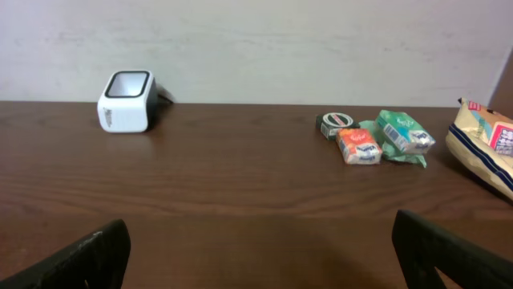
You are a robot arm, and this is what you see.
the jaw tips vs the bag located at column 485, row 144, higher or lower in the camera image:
Lower.
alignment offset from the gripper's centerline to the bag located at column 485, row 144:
Right 321 mm, down 80 mm.
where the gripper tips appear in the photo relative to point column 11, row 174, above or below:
Below.
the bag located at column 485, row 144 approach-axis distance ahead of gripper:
257 mm.
